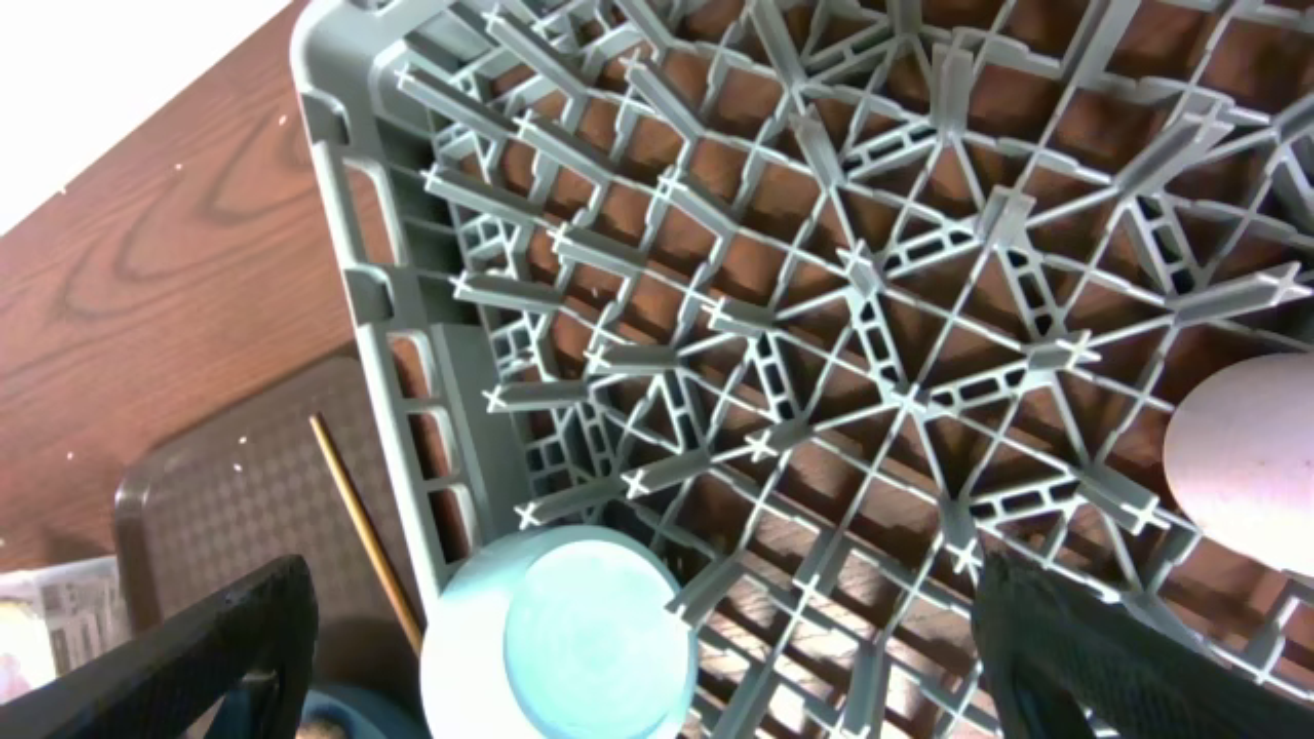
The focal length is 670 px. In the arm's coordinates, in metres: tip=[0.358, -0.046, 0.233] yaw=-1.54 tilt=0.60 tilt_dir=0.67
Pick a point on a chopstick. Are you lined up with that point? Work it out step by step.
Chopstick: pixel (358, 514)
Going straight down, the gripper lands at: (841, 462)
Offset right in the image ≈ -0.297 m
Offset up in the image ≈ -0.047 m
Image right, in the arm's axes = (cos(yaw), sin(yaw)) = (cos(-1.54), sin(-1.54)) = (0.031, -1.000)
Image up, in the arm's axes = (-sin(yaw), cos(yaw)) = (1.000, 0.031)
Move = offset right × image right + offset up × image up = -0.297 × (0.031, -1.000) + (-0.047) × (1.000, 0.031) = (-0.056, 0.296) m
Goal = tip + move = (0.358, -0.046) + (-0.056, 0.296) = (0.302, 0.250) m
Distance to move = √((-0.056)² + 0.296²) = 0.301 m
Lined up (within 0.02 m)? 0.301 ≥ 0.02, so no
